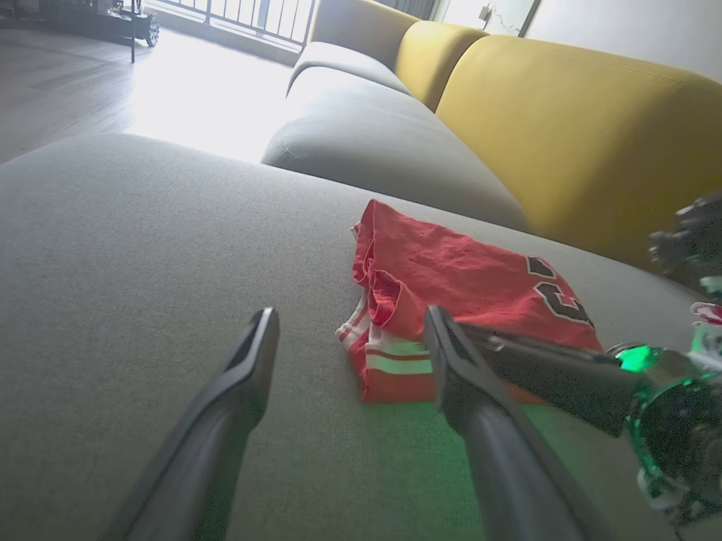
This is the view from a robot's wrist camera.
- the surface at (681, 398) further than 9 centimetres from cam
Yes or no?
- yes
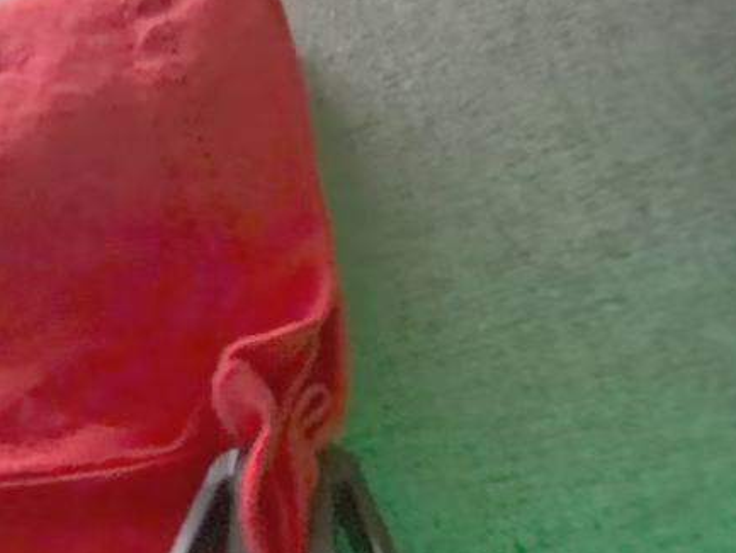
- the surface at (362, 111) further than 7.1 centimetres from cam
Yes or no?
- yes
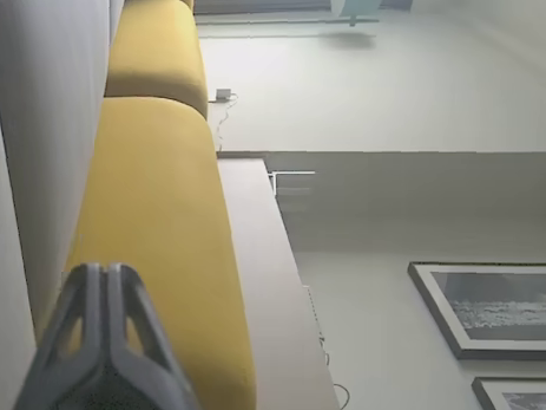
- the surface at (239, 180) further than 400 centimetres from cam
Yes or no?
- no
